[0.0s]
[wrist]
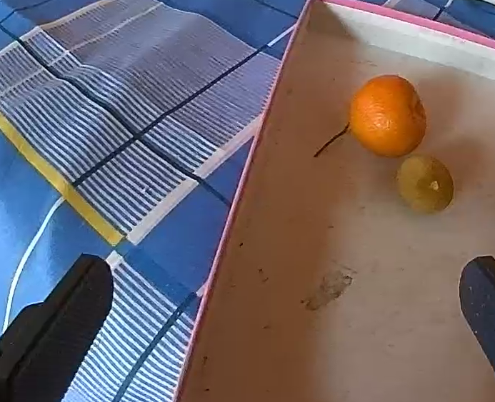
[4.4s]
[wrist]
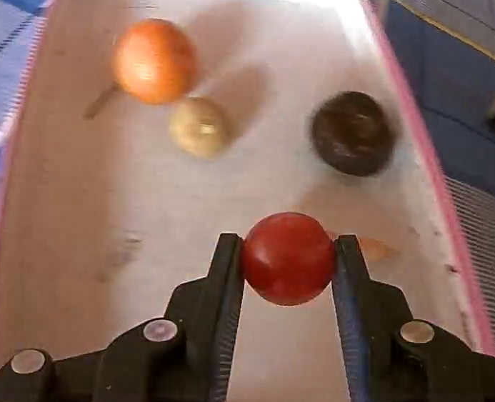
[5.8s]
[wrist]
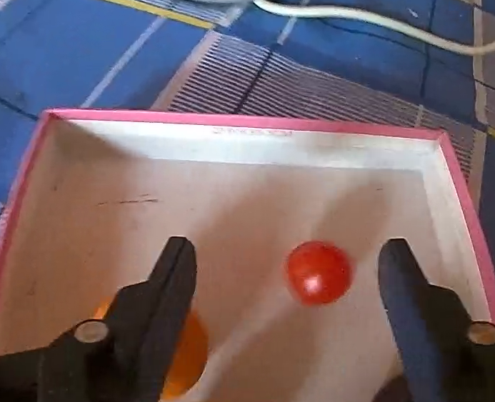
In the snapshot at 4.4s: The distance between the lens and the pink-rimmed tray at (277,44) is 0.253 m.
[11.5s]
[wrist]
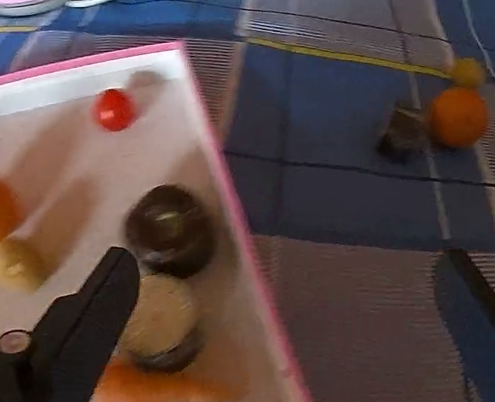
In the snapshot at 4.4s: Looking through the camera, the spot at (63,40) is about 0.213 m away.
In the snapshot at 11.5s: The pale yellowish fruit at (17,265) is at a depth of 0.182 m.
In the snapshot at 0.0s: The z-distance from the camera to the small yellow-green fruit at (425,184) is 0.188 m.
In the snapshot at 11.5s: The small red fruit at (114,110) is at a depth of 0.241 m.
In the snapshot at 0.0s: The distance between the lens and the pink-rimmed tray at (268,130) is 0.200 m.
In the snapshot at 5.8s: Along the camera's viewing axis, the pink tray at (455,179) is 0.181 m out.
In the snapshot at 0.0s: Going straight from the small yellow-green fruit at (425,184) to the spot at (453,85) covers 0.112 m.
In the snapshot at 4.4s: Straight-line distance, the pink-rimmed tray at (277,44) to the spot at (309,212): 0.112 m.
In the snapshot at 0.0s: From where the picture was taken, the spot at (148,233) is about 0.189 m away.
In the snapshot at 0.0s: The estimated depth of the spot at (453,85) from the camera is 0.259 m.
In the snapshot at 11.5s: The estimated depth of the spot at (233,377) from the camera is 0.178 m.
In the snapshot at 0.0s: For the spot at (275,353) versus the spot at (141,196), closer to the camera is the spot at (275,353).
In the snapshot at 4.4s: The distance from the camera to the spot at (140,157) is 0.197 m.
